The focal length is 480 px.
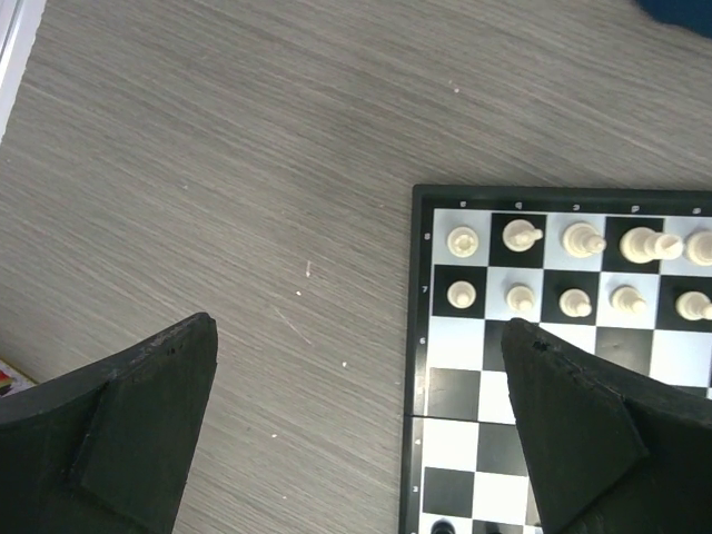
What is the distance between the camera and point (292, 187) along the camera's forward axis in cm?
31.2

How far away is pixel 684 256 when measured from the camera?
0.26 m

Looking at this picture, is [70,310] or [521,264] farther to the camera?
[70,310]

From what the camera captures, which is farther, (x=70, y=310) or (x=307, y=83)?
(x=70, y=310)

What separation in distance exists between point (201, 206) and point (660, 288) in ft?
0.94

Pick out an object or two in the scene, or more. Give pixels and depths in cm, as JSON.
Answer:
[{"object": "board", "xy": [456, 391], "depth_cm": 29.1}]

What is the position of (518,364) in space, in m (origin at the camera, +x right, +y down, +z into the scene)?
(0.045, 0.027, 0.131)

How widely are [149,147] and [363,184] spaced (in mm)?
149

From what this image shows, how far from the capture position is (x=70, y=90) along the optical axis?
0.33 metres

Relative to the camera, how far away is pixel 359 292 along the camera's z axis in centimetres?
31.1

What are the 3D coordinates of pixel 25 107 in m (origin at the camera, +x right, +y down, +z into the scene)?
(-0.233, -0.112, 0.341)

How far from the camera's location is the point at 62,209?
34.4 cm

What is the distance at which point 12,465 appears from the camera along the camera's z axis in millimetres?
64

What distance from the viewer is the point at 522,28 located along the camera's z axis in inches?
10.96

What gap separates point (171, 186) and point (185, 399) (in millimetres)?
236

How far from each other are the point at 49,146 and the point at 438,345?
0.988 ft

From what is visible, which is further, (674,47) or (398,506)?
(398,506)

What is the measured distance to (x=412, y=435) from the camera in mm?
300
